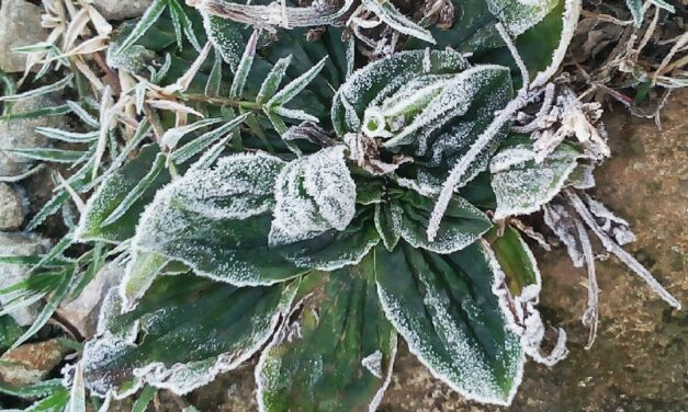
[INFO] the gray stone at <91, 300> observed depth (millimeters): 470
